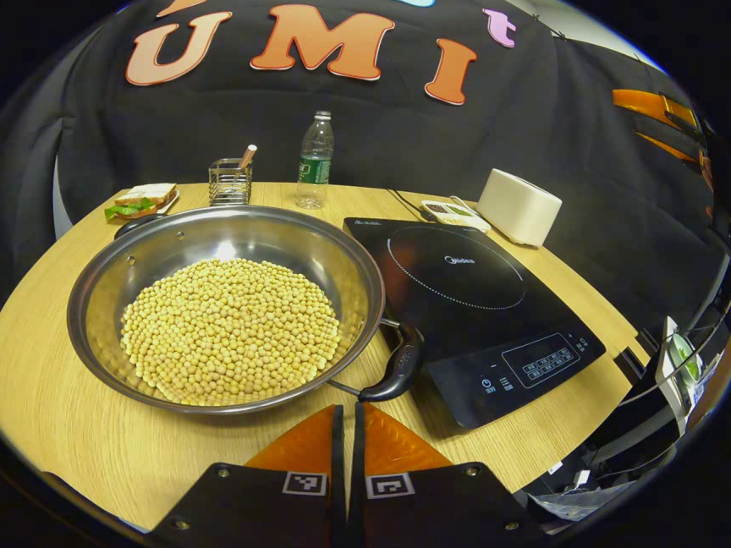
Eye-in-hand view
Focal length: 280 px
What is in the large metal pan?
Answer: Small, round, yellowish beans
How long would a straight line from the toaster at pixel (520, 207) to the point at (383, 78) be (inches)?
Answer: Roughly 21.8 inches
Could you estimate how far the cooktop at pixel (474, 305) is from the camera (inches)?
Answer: Roughly 10.7 inches
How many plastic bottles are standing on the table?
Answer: One
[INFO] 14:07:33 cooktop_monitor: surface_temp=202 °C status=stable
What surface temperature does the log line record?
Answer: The recorded surface temperature is 202 °C.
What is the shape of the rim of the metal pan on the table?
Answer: Round
